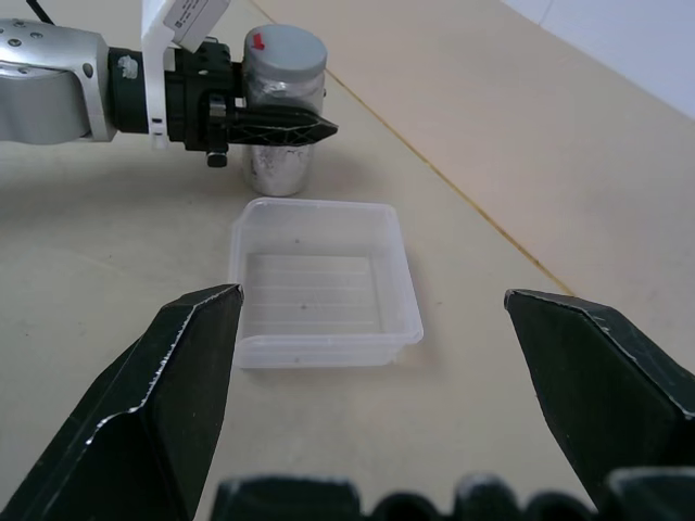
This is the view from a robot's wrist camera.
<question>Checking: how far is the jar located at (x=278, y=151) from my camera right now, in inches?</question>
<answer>Somewhere near 11.8 inches.</answer>
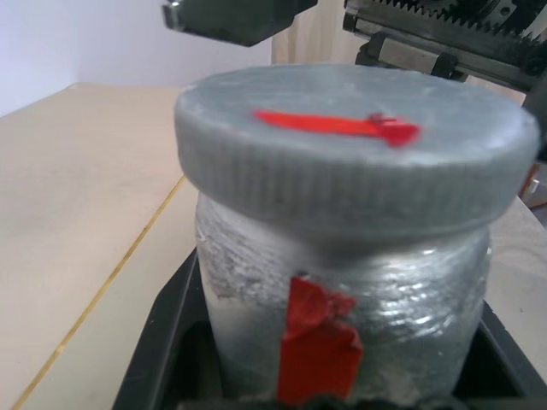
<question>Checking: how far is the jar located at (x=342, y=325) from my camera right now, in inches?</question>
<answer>Somewhere near 2.3 inches.</answer>
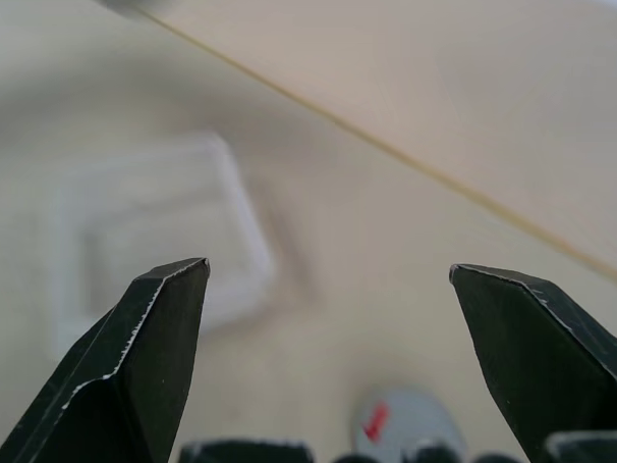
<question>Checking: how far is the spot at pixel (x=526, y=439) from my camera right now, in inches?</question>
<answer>Somewhere near 2.9 inches.</answer>
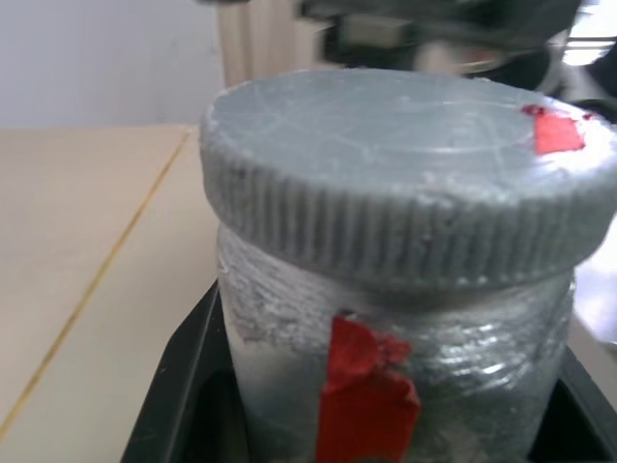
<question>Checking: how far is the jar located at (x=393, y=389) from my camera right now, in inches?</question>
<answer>Somewhere near 2.3 inches.</answer>
